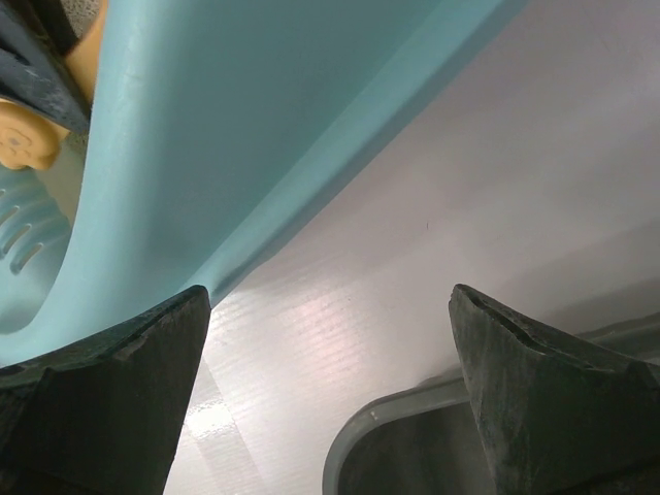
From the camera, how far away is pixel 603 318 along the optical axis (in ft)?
0.591

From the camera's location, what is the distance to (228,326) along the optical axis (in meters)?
0.278

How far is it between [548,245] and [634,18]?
97mm

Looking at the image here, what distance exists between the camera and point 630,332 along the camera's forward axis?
17.1 centimetres

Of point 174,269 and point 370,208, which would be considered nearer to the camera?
point 174,269

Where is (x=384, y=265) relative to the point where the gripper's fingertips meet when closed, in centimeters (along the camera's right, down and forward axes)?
(3.0, -0.7, 7.2)

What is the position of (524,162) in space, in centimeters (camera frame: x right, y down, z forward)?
(8.8, -3.9, 18.4)

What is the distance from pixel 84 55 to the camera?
0.162 metres

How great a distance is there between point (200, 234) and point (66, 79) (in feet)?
0.322

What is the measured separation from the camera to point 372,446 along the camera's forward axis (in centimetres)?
20.3

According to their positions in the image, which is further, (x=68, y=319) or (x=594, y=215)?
(x=594, y=215)

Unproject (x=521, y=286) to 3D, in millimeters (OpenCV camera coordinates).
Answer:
(91, 19, 193)

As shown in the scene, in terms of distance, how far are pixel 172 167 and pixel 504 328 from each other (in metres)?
0.096

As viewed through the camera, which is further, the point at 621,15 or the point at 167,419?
the point at 621,15

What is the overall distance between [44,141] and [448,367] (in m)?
0.231

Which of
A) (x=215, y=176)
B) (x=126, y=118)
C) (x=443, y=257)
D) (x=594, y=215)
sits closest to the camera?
(x=126, y=118)

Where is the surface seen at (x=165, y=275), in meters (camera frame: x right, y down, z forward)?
(-0.060, 0.010, 0.143)

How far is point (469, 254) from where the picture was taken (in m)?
0.201

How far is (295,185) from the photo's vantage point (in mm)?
130

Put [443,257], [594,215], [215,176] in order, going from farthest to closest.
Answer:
1. [443,257]
2. [594,215]
3. [215,176]

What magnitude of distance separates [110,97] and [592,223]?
7.38 inches

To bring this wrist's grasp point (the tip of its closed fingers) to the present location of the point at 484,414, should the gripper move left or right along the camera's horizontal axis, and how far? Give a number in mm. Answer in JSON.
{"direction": "right", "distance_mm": 46}

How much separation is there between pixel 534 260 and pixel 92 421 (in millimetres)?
182

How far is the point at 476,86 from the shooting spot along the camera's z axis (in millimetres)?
187

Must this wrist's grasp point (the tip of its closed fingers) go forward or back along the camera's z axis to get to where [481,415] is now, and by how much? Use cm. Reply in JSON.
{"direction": "back", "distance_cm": 3.0}

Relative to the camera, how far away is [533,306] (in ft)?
0.631

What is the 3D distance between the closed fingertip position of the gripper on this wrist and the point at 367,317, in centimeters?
8.7
